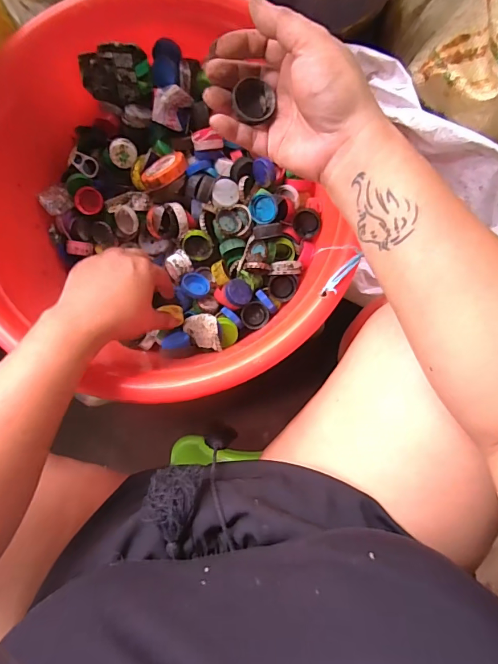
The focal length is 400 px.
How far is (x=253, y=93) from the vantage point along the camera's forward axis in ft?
0.967

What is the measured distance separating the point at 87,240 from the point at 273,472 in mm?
349

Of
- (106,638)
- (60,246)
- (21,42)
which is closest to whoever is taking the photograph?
(106,638)

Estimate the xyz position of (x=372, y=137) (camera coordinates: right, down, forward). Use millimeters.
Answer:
(73, -115, 239)

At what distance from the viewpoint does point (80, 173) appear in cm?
46.3

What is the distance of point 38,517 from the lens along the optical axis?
1.151 ft

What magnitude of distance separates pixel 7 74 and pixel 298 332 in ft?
1.203

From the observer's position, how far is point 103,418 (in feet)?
2.430

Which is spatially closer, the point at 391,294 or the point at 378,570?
the point at 378,570

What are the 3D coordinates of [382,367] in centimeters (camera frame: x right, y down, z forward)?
(11.0, 2.9, 33.3)

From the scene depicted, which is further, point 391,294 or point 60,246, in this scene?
point 60,246

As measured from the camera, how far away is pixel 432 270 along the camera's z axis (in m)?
0.234

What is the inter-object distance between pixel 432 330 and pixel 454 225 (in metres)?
0.062

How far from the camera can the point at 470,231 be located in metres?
0.231

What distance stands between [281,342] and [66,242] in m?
0.301

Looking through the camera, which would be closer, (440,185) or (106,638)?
(106,638)

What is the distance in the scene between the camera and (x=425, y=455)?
1.009 feet

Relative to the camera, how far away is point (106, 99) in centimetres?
45.3

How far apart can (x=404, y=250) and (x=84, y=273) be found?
0.852 feet

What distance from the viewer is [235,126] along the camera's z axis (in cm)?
28.9

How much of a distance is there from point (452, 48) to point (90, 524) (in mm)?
616

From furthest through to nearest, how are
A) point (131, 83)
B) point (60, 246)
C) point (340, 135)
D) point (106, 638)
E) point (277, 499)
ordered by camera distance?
point (60, 246), point (131, 83), point (277, 499), point (340, 135), point (106, 638)

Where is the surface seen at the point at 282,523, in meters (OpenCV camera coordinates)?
(0.024, 0.137, 0.288)
